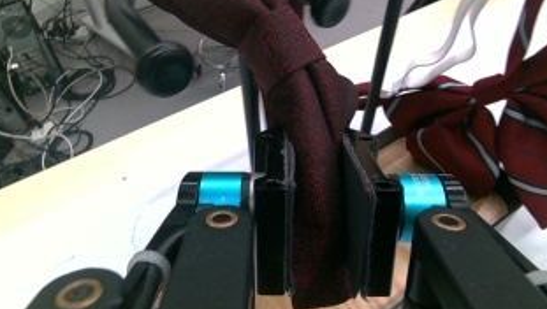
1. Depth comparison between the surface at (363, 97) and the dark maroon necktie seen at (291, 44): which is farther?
The surface at (363, 97)
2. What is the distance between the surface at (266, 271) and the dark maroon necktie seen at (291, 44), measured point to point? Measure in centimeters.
5 cm
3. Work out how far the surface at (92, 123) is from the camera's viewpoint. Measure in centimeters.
136 cm
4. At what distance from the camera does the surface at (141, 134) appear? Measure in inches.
15 in
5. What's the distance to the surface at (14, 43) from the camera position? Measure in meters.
1.32 m
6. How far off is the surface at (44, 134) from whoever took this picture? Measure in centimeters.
131 cm
